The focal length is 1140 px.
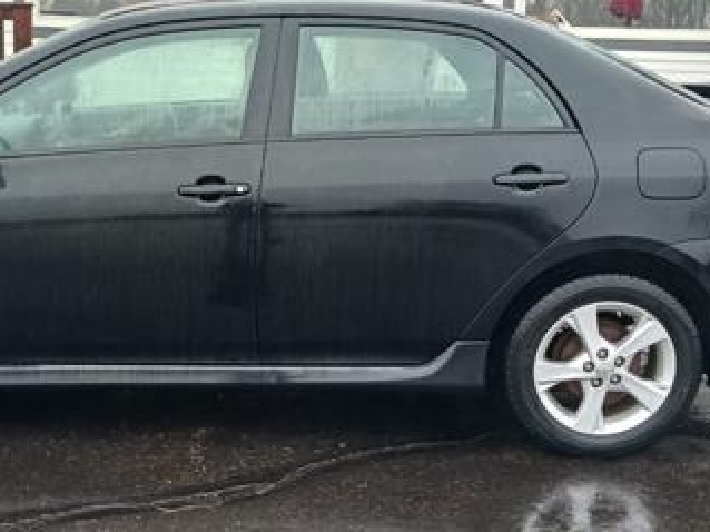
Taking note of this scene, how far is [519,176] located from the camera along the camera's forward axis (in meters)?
4.11

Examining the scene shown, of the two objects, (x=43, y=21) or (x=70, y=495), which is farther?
(x=43, y=21)

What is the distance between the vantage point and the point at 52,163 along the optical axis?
3.98 m

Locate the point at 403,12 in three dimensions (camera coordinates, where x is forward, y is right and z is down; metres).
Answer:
(4.25, 0.17, -0.93)

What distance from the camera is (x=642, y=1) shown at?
11154 mm

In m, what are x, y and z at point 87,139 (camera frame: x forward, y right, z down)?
(4.04, -0.96, -0.46)

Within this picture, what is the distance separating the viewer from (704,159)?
4.22m

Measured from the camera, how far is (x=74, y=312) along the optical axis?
4.03 m

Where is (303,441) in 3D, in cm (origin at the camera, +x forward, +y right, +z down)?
(436, -20, 67)

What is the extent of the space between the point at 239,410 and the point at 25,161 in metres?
1.37

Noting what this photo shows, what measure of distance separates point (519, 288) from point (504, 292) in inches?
2.3

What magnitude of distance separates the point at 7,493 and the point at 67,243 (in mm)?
891

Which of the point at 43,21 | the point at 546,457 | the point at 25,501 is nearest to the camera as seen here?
the point at 25,501

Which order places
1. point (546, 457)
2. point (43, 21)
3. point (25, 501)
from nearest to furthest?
point (25, 501)
point (546, 457)
point (43, 21)

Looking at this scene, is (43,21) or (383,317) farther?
(43,21)

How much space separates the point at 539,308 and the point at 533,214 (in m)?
0.34

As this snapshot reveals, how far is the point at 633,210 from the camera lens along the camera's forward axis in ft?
13.6

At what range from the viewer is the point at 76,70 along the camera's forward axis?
406cm

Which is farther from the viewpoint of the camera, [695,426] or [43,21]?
[43,21]

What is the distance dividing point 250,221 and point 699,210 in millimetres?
1588

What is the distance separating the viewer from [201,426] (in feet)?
14.6

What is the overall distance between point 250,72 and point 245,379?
1114mm

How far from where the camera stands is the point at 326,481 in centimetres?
400
